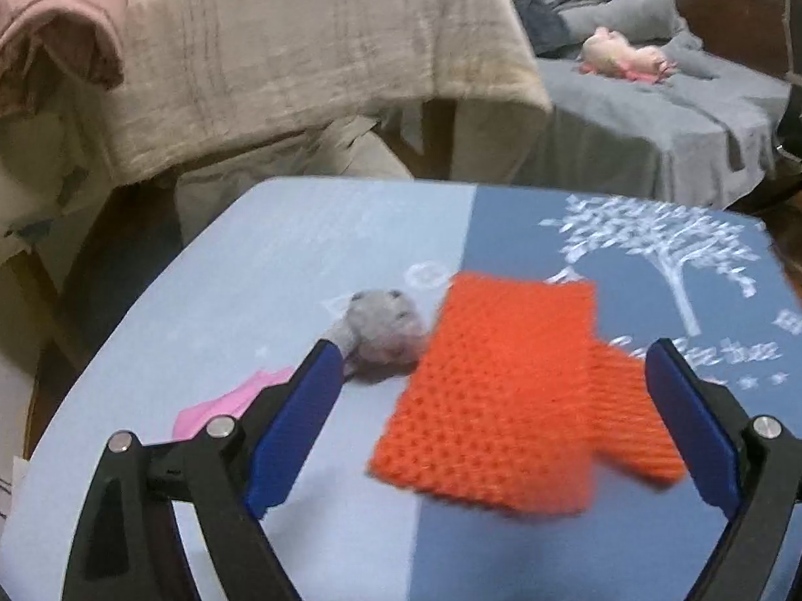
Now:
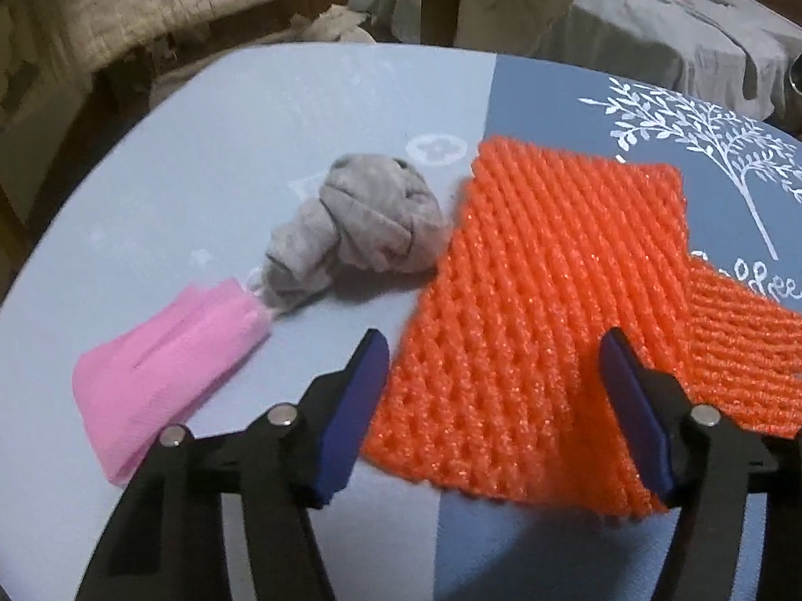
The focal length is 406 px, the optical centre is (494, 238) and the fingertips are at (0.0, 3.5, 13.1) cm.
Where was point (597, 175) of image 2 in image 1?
[529, 295]
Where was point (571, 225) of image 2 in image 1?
[507, 331]
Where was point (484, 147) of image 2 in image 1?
[454, 279]
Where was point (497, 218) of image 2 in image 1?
[458, 328]
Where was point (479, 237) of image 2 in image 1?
[446, 340]
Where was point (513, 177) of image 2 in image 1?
[471, 301]
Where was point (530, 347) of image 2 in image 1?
[475, 405]
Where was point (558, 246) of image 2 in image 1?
[497, 345]
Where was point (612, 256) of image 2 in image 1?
[532, 350]
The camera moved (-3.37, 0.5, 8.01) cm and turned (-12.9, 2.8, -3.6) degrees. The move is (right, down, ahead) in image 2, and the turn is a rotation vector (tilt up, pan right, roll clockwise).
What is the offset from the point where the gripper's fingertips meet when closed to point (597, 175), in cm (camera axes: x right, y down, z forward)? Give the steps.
Same point in image 1: (529, 295)
Lens distortion: small
Corrected for the turn = (529, 295) rotated by (12.9, -2.8, 3.6) degrees = (508, 205)
Disparity in x = 508 − 597 = -89 px
Pixels from centre = 508 − 494 = 14 px
Depth = (focal length × move right − pixels from centre × move ahead) ÷ disparity = (406 × (-3.37) − 14 × 8.01) ÷ (-89) = (-1368.22 − 112.14) ÷ (-89) = -1480.36 ÷ (-89) = 16.6 cm
Right of the camera = (x − centre x) × depth ÷ focal length = (597 − 494) × 16.6 ÷ 406 = 4.2 cm
Down from the camera = (y − centre y) × depth ÷ focal length = (175 − 238) × 16.6 ÷ 406 = -2.6 cm
From the fingertips = (right, down, depth) − fingertips = (4.2, -2.6, 16.6) − (0.0, 3.5, 13.1) = (4.2, -6.1, 3.5) cm
Would the fingertips close on that exact spot? no
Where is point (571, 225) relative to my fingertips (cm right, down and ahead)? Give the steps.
Same point in image 1: (507, 331)
Lens distortion: small
Corrected for the turn = (507, 331) rotated by (12.9, -2.8, 3.6) degrees = (484, 238)
Disparity in x = 484 − 571 = -87 px
Pixels from centre = 484 − 494 = -10 px
Depth = (focal length × move right − pixels from centre × move ahead) ÷ disparity = (406 × (-3.37) − (-10) × 8.01) ÷ (-87) = (-1368.22 − (-80.1)) ÷ (-87) = -1288.12 ÷ (-87) = 14.8 cm
Right of the camera = (x − centre x) × depth ÷ focal length = (571 − 494) × 14.8 ÷ 406 = 2.8 cm
Down from the camera = (y − centre y) × depth ÷ focal length = (225 − 238) × 14.8 ÷ 406 = -0.5 cm
From the fingertips = (right, down, depth) − fingertips = (2.8, -0.5, 14.8) − (0.0, 3.5, 13.1) = (2.8, -4.0, 1.7) cm
Would the fingertips close on that exact spot? no
